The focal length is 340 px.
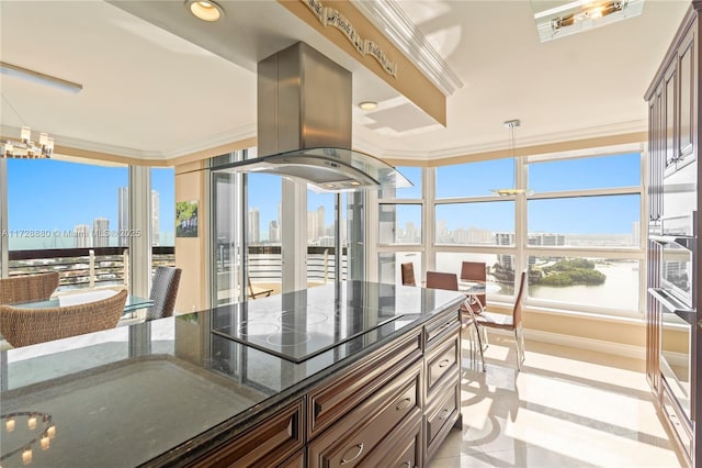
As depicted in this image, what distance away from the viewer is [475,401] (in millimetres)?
2752

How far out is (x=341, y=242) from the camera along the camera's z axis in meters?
4.62

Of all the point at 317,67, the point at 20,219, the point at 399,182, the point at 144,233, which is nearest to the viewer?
the point at 317,67

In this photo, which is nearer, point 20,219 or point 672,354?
point 672,354

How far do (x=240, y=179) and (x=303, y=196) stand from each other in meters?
1.21

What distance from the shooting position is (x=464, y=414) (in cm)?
257

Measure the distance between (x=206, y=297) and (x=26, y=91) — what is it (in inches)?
112

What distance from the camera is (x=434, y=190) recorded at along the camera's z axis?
5.11 meters

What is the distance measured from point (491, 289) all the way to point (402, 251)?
1.34 m

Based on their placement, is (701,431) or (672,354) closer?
(701,431)

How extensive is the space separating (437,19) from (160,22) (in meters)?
1.41

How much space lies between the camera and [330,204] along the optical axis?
4.48 meters

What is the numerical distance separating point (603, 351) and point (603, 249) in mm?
1132

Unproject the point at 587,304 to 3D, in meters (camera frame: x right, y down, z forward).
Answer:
(2.84, 0.85, 4.14)

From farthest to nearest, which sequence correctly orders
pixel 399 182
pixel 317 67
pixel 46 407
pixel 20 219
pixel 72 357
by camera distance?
pixel 20 219, pixel 399 182, pixel 317 67, pixel 72 357, pixel 46 407

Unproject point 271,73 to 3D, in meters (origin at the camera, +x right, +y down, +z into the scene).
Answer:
(-0.39, -0.78, 1.68)

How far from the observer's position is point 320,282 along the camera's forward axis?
445 cm

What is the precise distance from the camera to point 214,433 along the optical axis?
0.78 metres

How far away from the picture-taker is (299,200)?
4.05 meters

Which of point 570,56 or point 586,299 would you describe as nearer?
point 570,56

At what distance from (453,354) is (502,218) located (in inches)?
117

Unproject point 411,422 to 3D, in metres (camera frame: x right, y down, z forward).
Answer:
(0.30, 0.92, 1.69)

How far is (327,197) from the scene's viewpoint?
4449mm
